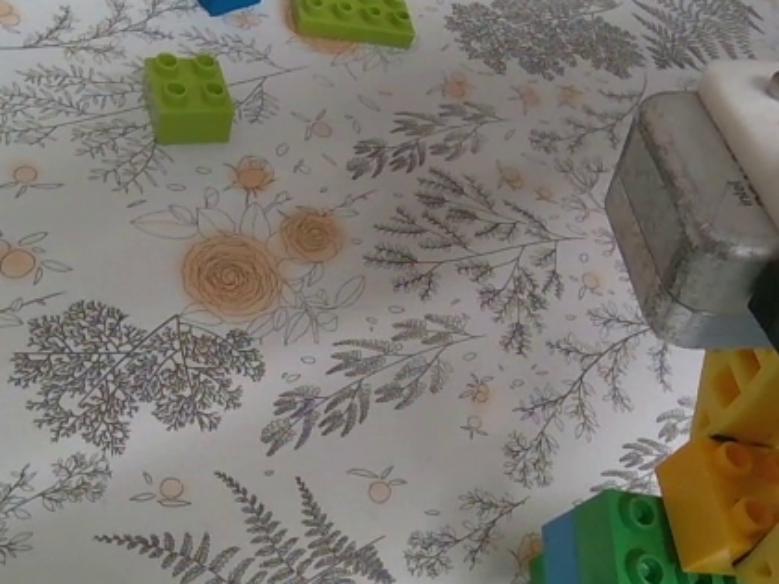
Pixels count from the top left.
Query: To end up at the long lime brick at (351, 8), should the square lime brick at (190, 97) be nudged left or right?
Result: right
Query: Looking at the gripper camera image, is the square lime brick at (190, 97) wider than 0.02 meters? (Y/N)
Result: Y
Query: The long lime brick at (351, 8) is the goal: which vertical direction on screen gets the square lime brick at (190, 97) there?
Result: up
